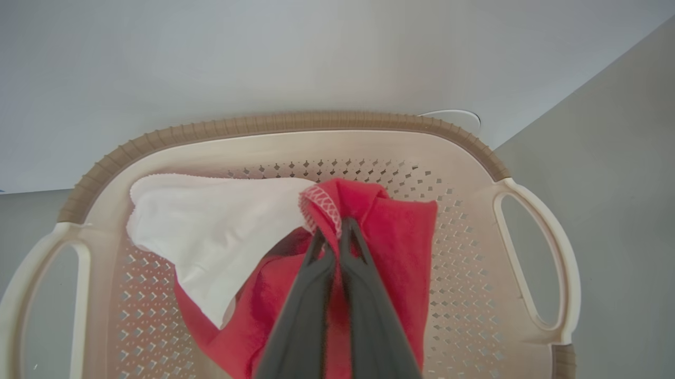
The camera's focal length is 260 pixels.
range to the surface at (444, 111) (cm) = 27.0
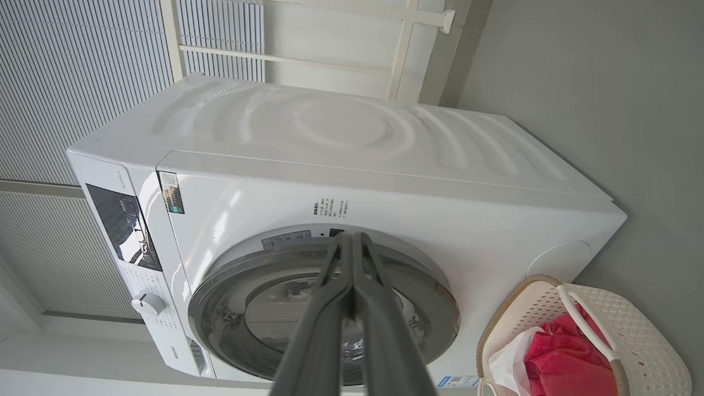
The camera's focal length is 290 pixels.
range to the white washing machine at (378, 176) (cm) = 47.5
